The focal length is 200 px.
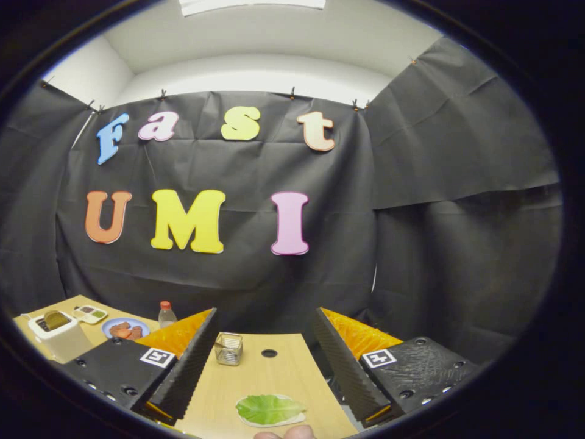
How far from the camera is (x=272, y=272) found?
0.823 meters

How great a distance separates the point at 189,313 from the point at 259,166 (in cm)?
85.2

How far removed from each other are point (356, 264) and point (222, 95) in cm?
121.8

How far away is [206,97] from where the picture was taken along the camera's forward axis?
0.803 metres

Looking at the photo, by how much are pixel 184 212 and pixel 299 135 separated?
27.24 inches

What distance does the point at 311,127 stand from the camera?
35.28 inches

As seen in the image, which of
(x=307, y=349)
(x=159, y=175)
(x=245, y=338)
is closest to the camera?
(x=307, y=349)

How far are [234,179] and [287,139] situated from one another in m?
0.344

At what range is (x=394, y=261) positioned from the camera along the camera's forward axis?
72.6 centimetres

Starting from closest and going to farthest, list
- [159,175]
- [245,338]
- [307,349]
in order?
1. [307,349]
2. [245,338]
3. [159,175]

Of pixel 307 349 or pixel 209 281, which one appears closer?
pixel 307 349

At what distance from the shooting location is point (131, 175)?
28.21 inches

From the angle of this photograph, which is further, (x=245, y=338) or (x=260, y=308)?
(x=260, y=308)

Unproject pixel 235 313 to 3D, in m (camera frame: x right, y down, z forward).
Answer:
(-0.248, 0.490, 0.770)

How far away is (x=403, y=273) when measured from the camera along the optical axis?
2.175 ft

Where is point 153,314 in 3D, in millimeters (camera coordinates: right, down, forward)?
(-662, 535, 661)

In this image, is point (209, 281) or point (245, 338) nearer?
point (245, 338)

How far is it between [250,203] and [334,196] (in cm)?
37.9

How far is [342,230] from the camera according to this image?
0.858 m

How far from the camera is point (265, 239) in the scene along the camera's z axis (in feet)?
2.722

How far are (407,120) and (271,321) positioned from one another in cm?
120.0

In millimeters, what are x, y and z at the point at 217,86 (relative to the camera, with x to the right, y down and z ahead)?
(-402, -902, 818)

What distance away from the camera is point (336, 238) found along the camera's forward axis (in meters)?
0.859
